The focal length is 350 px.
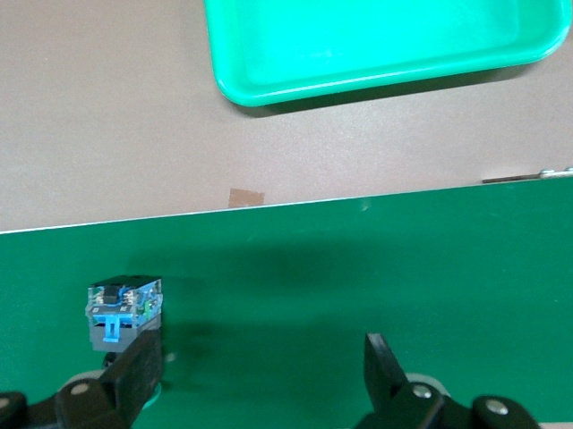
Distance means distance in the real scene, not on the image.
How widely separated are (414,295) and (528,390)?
0.089 meters

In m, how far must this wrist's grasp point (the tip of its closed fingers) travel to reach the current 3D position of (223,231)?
0.081

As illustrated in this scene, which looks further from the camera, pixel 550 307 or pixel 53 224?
pixel 53 224

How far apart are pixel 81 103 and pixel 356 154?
23.9cm

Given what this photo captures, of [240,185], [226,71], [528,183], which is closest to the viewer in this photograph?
[528,183]

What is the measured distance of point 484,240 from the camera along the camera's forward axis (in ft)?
0.676

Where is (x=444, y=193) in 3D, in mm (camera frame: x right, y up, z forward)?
(93, 13, 206)

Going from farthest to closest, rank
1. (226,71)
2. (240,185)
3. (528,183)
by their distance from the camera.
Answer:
(240,185) > (226,71) > (528,183)

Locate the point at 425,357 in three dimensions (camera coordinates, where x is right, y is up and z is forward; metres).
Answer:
(0.085, -0.088, 0.212)

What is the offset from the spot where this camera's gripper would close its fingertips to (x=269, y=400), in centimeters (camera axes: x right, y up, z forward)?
(-0.2, -6.0, 6.0)

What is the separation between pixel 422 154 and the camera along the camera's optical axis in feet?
0.896

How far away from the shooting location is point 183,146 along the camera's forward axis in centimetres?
29.1

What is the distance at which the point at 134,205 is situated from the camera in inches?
11.78

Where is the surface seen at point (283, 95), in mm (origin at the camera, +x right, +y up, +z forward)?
(-4, 89, 255)

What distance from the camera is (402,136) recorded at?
273mm

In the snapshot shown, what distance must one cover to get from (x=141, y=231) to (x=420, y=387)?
18.8 centimetres

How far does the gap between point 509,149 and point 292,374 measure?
232 mm

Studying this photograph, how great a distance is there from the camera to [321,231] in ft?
0.702

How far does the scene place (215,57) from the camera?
0.263 metres

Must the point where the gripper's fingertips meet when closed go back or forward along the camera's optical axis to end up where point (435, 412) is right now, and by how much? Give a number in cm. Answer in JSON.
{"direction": "back", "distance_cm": 6.8}

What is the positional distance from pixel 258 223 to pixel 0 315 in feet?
0.641

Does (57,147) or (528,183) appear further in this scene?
(57,147)

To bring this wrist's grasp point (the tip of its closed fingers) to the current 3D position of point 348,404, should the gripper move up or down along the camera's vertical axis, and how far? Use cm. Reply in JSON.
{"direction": "down", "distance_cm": 6.0}

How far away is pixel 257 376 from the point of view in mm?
223

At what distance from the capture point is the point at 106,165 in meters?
0.299

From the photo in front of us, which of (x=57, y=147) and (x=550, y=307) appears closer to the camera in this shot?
(x=550, y=307)

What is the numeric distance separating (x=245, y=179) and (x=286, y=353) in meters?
0.141
